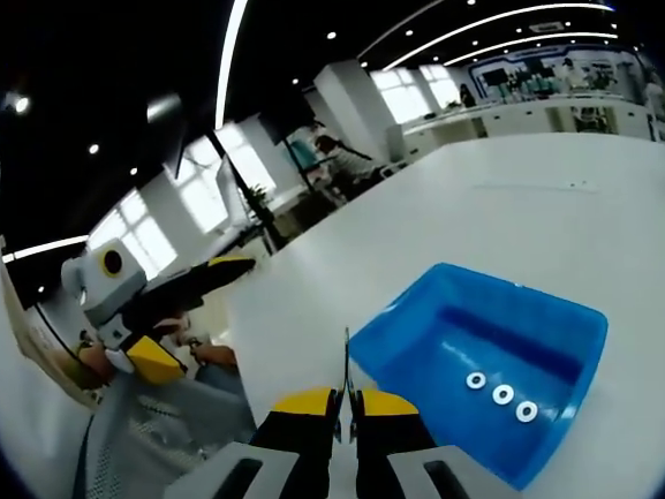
Q1. Tell me how much more distant the spot at (266, 380) is than the container seen at (490, 362).
(A) 0.12 m (B) 0.06 m
A1. A

Q2. how far is the spot at (243, 401) from the container seen at (490, 362) in real life
(A) 0.28 m (B) 0.39 m
A2. A

Q3. Where along the depth axis is the spot at (191, 202), counting from the camera?
(A) 1.17 m (B) 3.52 m (C) 2.03 m
A3. B

Q4. Please compare the spot at (183, 206) and the spot at (243, 401) and say which is nearer to the camera.
(A) the spot at (243, 401) (B) the spot at (183, 206)
A4. A

Q5. How far off is the spot at (309, 220) from whoever took this picture?
(A) 5.80 m (B) 2.70 m (C) 3.96 m (D) 8.50 m
A5. B

Q6. Distance of the spot at (330, 187) from camera < 1 m?
(A) Yes (B) No
A6. B

Q7. What is the distance between the camera and the spot at (496, 360)?
(A) 0.07 m (B) 0.15 m (C) 0.31 m (D) 0.03 m
A7. B

Q8. From the spot at (266, 380), how far is the spot at (330, 187)?
(A) 0.66 m (B) 1.22 m (C) 0.36 m (D) 2.26 m
A8. D

